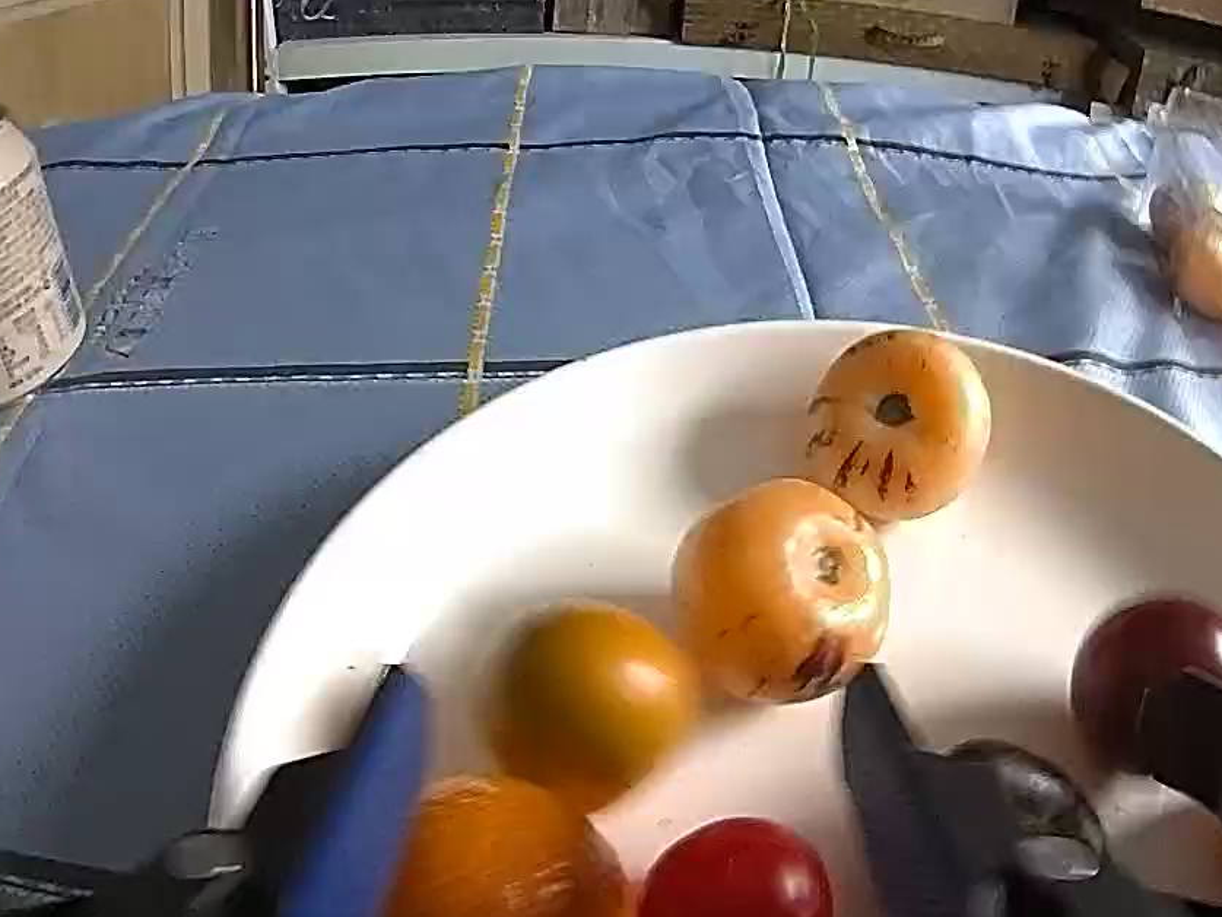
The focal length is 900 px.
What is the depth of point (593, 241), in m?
0.33
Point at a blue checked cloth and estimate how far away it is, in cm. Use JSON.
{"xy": [76, 571], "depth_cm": 20.2}
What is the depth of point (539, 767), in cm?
14.5
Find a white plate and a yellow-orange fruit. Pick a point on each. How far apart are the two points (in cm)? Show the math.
White plate: at (575, 466), depth ≈ 20.6 cm
Yellow-orange fruit: at (593, 700), depth ≈ 14.4 cm
Difference across the image ≈ 3.8 cm
Depth difference = 20.6 − 14.4 = 6.2 cm
Total distance = √(difference across the image² + depth difference²) = √(3.8² + 6.2²) = 7.3 cm
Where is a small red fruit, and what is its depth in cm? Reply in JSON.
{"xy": [735, 904], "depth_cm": 12.6}
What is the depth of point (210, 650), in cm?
19.0
